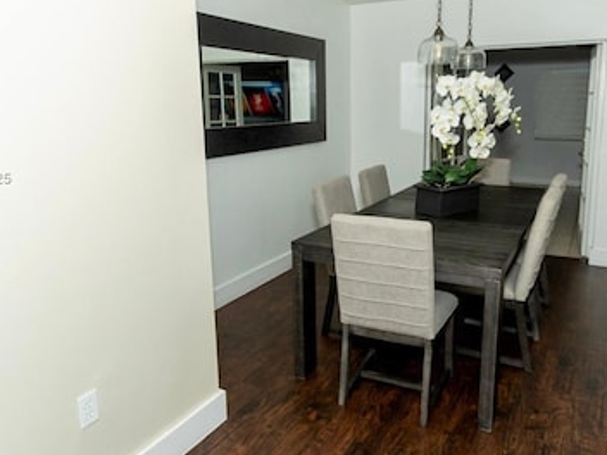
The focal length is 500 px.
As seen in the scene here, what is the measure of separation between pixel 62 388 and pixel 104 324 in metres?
0.21

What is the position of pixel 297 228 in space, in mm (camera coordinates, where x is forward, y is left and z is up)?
(4318, 36, 9)

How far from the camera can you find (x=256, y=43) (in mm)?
3484

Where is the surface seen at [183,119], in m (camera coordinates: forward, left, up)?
(1.92, 0.45, 0.42)

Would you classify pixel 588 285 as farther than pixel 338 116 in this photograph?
No

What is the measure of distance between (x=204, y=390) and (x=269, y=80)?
2.29 m

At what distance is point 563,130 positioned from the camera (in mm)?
7785

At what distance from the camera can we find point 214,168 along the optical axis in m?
3.33

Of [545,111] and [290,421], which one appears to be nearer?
[290,421]

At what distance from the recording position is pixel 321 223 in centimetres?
298

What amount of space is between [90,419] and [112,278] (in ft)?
1.50

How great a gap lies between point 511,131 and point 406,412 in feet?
24.0

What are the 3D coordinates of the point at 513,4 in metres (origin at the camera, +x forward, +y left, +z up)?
(3.99, -1.80, 1.91)

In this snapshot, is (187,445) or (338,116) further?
(338,116)

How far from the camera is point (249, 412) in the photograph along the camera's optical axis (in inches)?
95.0

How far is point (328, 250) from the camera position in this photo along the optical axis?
236 centimetres

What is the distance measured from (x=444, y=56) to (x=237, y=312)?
2128mm

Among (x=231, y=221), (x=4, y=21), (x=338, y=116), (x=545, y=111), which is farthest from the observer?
(x=545, y=111)

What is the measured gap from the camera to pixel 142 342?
1.90m

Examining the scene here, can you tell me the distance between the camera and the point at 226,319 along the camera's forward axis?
341 centimetres

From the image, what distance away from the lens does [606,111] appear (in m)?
3.84

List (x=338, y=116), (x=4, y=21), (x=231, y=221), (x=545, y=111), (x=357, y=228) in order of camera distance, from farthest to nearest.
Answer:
(x=545, y=111)
(x=338, y=116)
(x=231, y=221)
(x=357, y=228)
(x=4, y=21)

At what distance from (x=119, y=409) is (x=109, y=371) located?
6.2 inches
